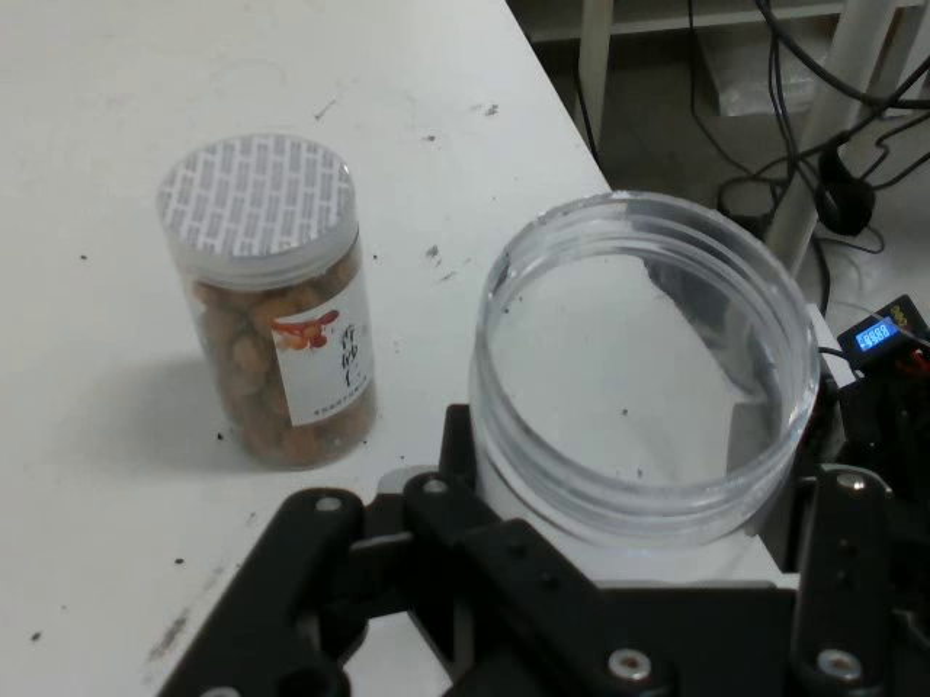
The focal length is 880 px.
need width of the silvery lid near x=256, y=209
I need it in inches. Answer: It measures about 2.4 inches.
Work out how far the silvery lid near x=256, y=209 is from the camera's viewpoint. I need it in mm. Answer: Maybe 286 millimeters.
